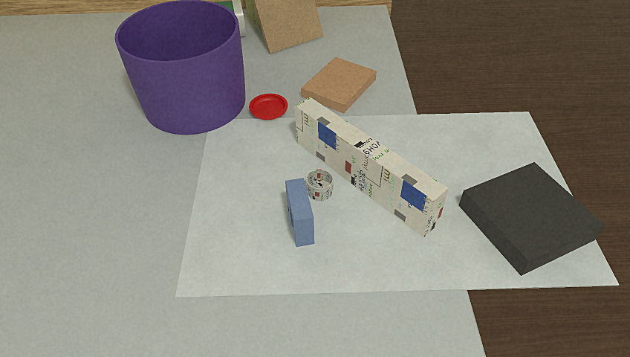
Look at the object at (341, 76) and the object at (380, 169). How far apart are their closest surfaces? About 6.9 centimetres.
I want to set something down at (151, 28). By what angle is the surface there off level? About 89 degrees.
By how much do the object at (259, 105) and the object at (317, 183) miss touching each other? About 14.1 centimetres.
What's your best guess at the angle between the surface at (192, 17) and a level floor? About 89 degrees.
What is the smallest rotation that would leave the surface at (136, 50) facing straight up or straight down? About 88 degrees.
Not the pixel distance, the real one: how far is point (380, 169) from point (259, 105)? About 26.8 centimetres.
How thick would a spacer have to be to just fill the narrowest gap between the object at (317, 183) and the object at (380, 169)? About 2.2 centimetres.
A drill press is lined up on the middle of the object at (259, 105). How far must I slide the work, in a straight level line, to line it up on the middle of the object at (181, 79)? About 12.2 centimetres.
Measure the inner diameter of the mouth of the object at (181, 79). About 16.3 centimetres.
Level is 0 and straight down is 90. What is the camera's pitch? About 47 degrees.
